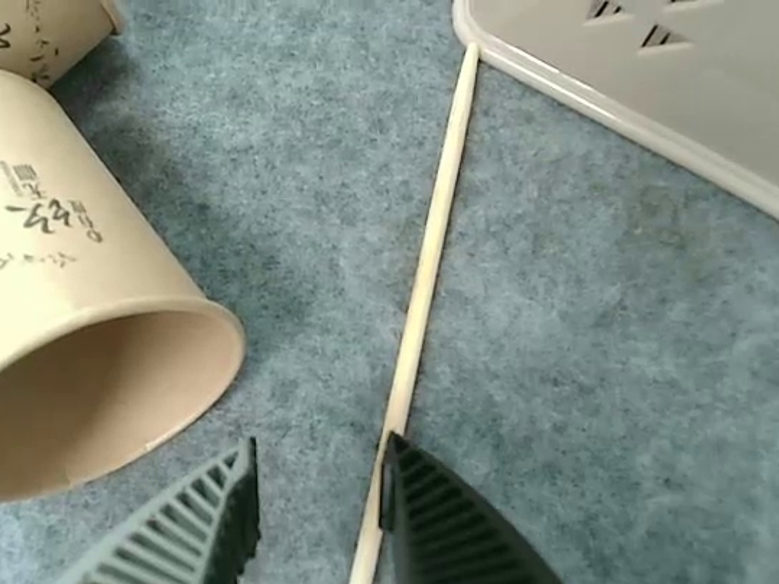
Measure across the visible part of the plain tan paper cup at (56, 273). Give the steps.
Real span ≈ 9.1 cm
Edges: (22, 78), (92, 477)
Apparent span = √((92 - 22)² + (477 - 78)²) = 405 px
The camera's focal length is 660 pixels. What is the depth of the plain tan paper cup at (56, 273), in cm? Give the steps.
Depth = focal length × real span / apparent span = 660 × 9.1 / 405 = 14.8 cm
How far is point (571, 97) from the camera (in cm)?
16.6
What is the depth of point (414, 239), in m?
0.161
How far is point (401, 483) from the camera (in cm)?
11.5
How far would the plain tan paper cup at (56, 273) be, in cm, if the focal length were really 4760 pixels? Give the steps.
Depth = focal length × real span / apparent span = 4760 × 9.1 / 405 = 107.0 cm
